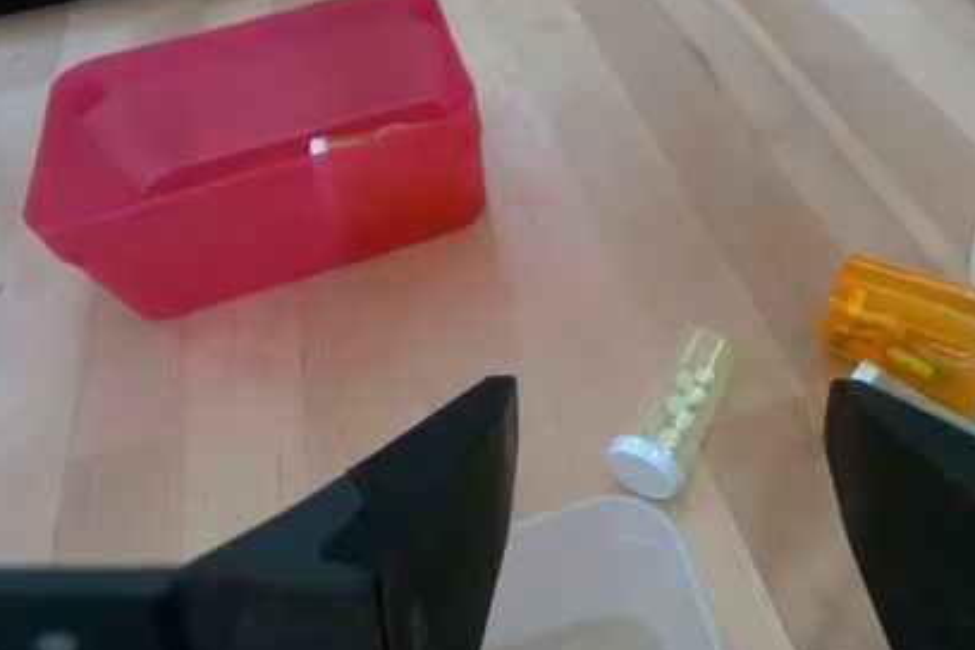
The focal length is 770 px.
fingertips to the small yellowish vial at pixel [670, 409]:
7 inches
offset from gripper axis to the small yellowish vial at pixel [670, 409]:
1 inch right, 3 inches down
